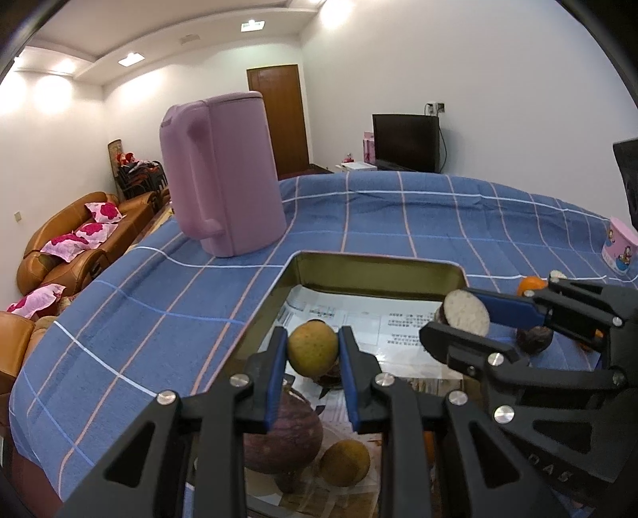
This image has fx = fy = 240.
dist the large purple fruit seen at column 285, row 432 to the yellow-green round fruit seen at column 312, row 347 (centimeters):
4.2
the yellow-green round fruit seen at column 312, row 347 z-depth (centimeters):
10.6
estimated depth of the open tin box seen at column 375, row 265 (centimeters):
20.6
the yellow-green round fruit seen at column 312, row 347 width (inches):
1.0
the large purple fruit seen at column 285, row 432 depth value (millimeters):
90
